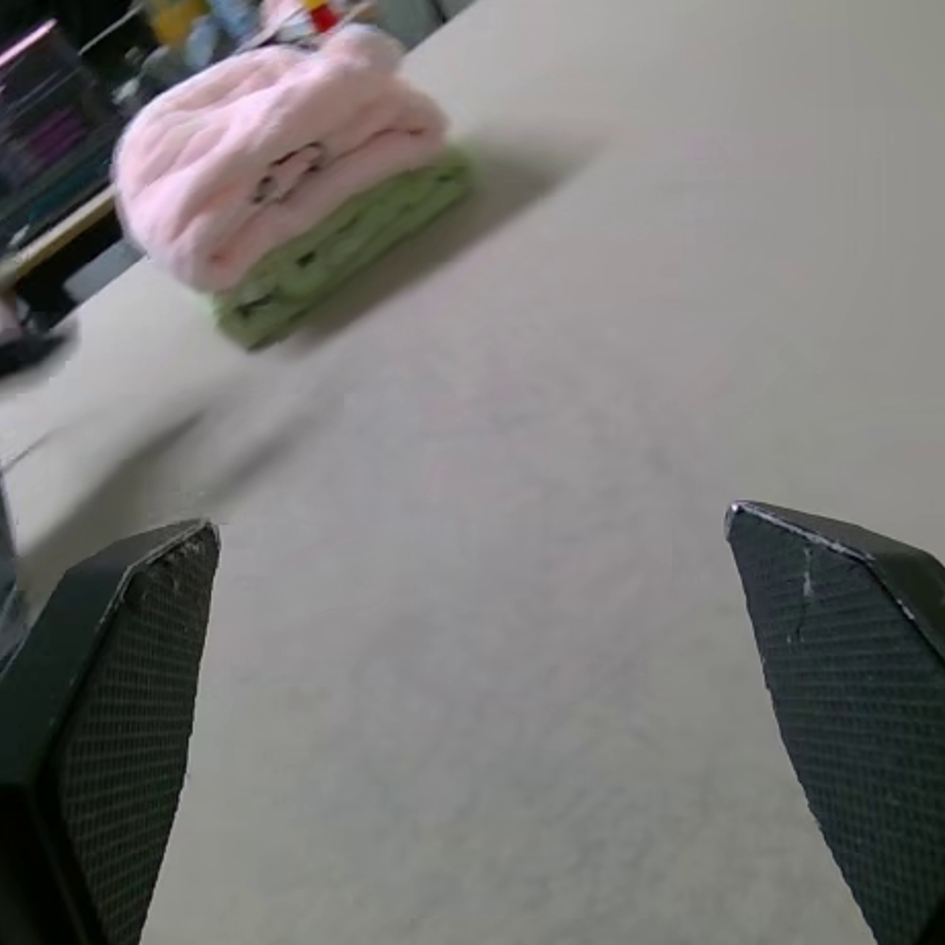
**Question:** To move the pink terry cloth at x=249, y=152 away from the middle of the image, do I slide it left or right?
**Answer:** left

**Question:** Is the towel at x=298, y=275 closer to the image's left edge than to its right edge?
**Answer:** yes

